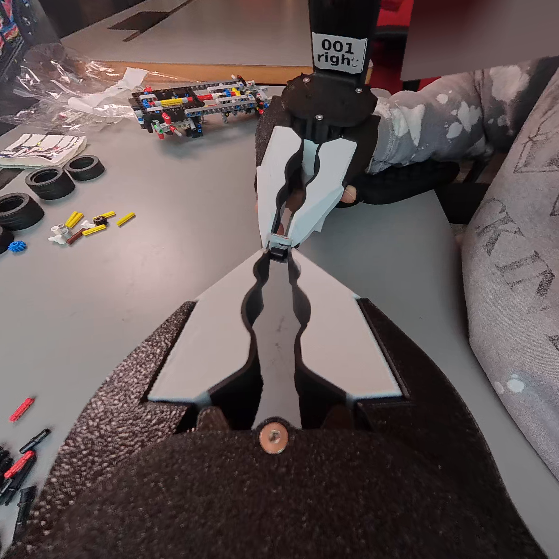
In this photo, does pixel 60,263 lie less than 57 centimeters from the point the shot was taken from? Yes
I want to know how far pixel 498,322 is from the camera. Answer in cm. About 18.6 centimeters
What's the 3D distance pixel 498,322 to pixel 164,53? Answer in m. About 0.791 meters
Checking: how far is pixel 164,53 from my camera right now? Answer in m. About 0.569 meters
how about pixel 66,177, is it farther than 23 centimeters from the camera Yes
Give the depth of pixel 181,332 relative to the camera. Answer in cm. About 8.3 centimeters
